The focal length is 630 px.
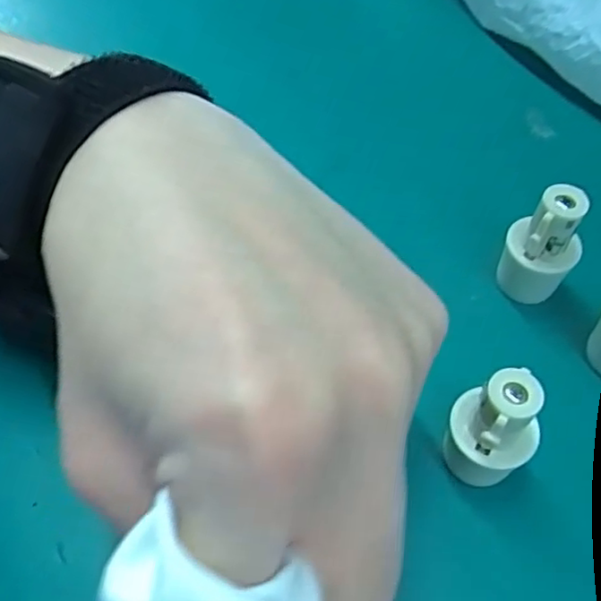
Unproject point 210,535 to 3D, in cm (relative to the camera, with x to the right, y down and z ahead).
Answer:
(-1.5, 4.0, 10.8)

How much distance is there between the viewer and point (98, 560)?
0.571ft

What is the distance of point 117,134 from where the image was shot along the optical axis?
14.0 centimetres

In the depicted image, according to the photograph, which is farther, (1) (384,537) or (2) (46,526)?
(2) (46,526)

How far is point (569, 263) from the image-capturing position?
0.21 meters

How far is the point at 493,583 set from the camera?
18.3 cm

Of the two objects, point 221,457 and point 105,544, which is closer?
point 221,457

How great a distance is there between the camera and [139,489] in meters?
0.13

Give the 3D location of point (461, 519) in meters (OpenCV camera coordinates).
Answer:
(0.047, 0.065, 0.186)

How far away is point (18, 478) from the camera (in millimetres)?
187

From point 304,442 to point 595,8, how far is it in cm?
26.3

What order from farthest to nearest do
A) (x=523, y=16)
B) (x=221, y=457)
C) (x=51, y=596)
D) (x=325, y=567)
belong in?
(x=523, y=16) → (x=51, y=596) → (x=325, y=567) → (x=221, y=457)

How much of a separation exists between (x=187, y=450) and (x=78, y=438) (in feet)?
0.13

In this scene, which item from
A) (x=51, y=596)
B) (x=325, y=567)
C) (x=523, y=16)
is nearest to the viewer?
(x=325, y=567)

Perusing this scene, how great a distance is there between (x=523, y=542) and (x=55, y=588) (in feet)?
0.44

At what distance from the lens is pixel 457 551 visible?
0.18 meters

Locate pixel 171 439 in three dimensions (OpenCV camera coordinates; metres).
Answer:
(-0.022, 0.023, 0.106)

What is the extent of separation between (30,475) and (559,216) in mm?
176

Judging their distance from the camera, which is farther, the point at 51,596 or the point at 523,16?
the point at 523,16

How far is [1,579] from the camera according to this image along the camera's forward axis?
172 mm

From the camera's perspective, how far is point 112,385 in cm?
11.9

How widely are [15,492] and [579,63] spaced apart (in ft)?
0.89
